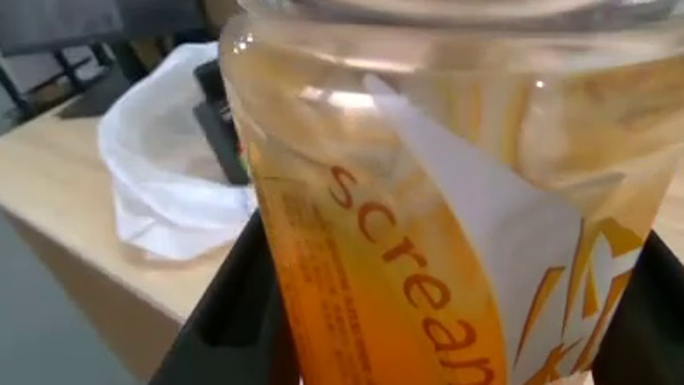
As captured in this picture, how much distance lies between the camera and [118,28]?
1.018 metres

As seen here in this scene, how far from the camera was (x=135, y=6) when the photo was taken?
0.982m

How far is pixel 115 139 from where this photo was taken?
0.653 meters

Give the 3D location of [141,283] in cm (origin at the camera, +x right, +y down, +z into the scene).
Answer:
(-19.7, 9.1, 57.9)

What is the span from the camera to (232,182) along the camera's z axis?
66.0 centimetres

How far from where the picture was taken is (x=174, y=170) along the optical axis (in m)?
0.703

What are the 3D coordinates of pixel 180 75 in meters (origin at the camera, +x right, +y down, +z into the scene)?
(-0.184, -0.136, 0.674)

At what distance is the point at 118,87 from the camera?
116.9 cm

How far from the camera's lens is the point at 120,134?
2.154ft

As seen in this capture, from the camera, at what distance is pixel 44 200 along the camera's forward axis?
0.840m

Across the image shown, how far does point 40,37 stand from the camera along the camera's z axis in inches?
43.42
